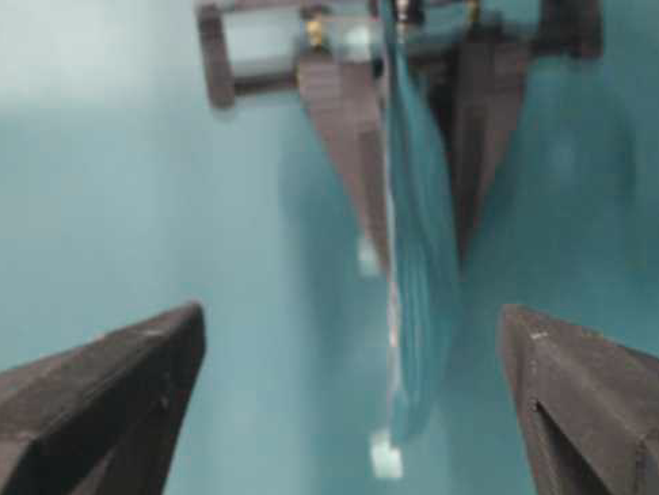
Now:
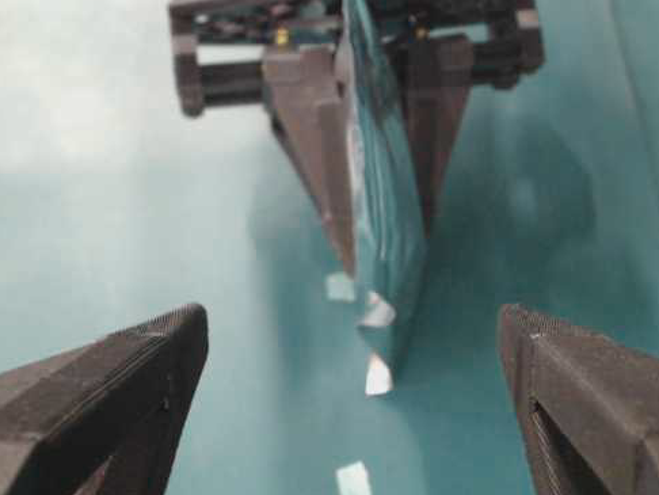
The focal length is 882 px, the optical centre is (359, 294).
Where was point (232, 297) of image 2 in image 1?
[265, 268]
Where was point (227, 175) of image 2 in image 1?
[255, 131]
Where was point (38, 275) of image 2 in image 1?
[67, 239]
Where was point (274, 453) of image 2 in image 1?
[309, 427]
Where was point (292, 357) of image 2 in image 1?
[325, 332]
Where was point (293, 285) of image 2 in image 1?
[326, 256]
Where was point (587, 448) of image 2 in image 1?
on the gripper
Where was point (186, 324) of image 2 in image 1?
on the gripper
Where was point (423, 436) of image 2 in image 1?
[452, 414]
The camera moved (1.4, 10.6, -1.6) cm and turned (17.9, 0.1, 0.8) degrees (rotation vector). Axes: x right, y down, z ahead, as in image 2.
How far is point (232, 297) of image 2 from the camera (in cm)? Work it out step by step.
Match in image 1: (265, 268)
Lens distortion: small
Without the rotation = (265, 268) rotated by (-17.9, -0.1, -0.8) degrees = (261, 552)
Parallax in y = 552 - 297 = 255 px
Pixels from centre = 552 - 294 = 258 px
Depth = (focal length * move down - pixels from centre * move ahead) / parallax = (882 * 10.6 - 258 * (-1.6)) / 255 = (9349.2 - (-412.8)) / 255 = 9762 / 255 = 38.3 cm
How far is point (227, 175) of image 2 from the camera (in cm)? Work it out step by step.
Match in image 1: (255, 131)
Lens distortion: small
Without the rotation = (255, 131) rotated by (-17.9, -0.1, -0.8) degrees = (254, 410)
Parallax in y = 410 - 175 = 235 px
Pixels from centre = 410 - 294 = 116 px
Depth = (focal length * move down - pixels from centre * move ahead) / parallax = (882 * 10.6 - 116 * (-1.6)) / 235 = (9349.2 - (-185.6)) / 235 = 9534.8 / 235 = 40.6 cm
